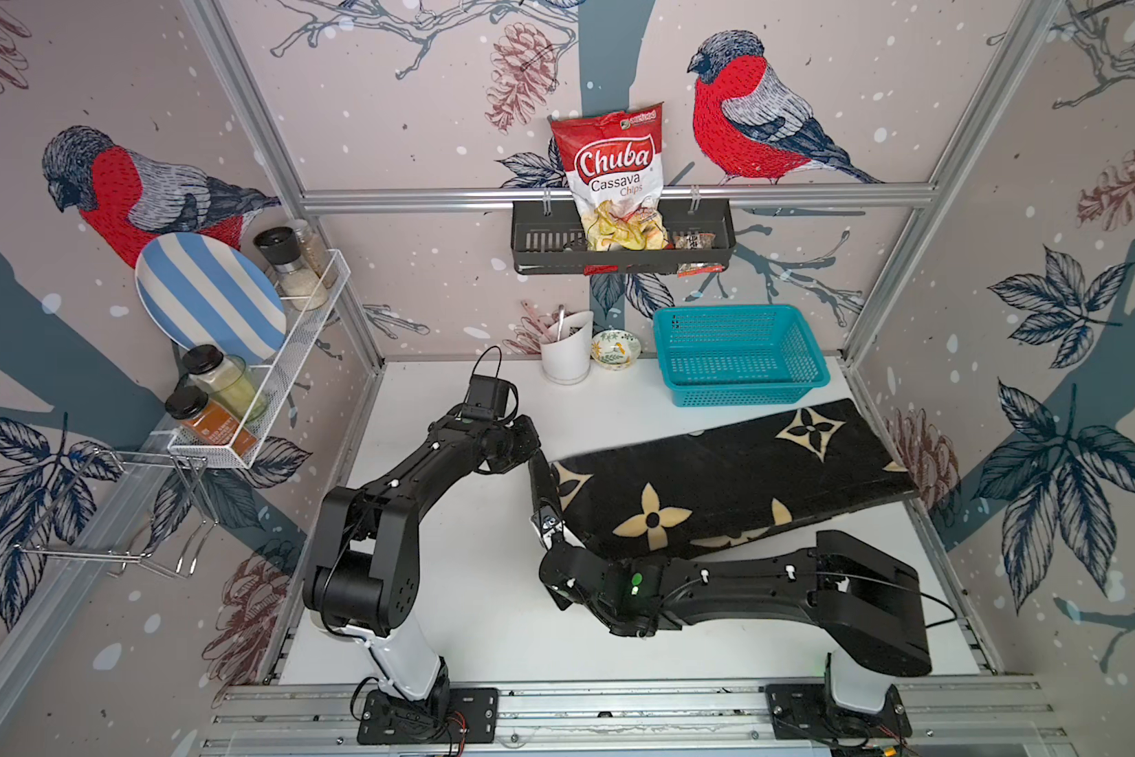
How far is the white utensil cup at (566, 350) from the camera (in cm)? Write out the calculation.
Endpoints: (564, 384), (568, 315)
Real size ≈ 16.1 cm
Apparent size = √((568 − 564)² + (384 − 315)²) = 69 px
Focal length ≈ 500 px
Distance = focal length × real size / apparent size = 500 × 16.1 / 69 = 116.7 cm
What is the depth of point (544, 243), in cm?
95.0
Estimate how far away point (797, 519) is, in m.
0.94
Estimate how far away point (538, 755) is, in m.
0.73
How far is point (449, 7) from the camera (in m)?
0.76
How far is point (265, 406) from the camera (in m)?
0.72
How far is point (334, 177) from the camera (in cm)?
92.6
